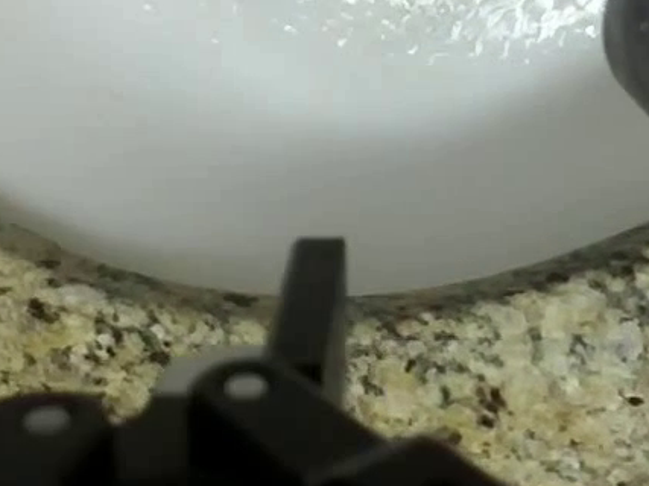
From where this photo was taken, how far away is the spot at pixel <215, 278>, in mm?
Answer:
Close to 357 millimetres.
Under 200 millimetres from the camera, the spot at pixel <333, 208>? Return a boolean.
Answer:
false
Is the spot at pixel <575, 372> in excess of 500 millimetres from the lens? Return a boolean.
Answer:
false
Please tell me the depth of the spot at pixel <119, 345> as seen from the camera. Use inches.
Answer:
Close to 13.8 inches.
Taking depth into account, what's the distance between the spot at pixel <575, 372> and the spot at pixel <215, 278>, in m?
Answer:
The distance is about 0.116 metres.
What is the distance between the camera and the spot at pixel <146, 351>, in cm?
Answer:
About 35.1 centimetres.
